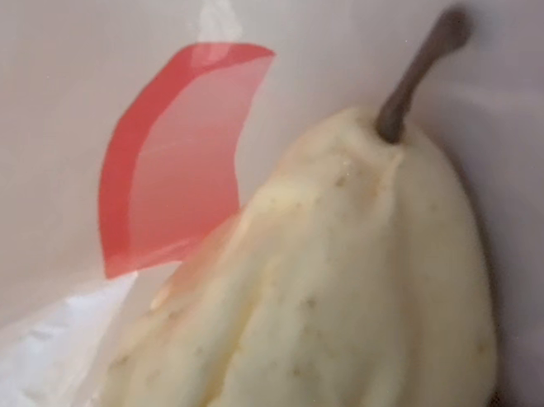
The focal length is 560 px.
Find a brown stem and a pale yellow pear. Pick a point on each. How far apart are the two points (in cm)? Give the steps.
Brown stem: at (386, 129), depth ≈ 8.6 cm
Pale yellow pear: at (299, 387), depth ≈ 7.3 cm
Offset across the image ≈ 3.4 cm
Depth offset = 8.6 - 7.3 = 1.3 cm
Total distance = √(offset across the image² + depth offset²) = √(3.4² + 1.3²) = 3.6 cm
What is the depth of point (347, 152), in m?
0.084
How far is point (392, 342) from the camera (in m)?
0.076
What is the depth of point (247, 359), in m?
0.075
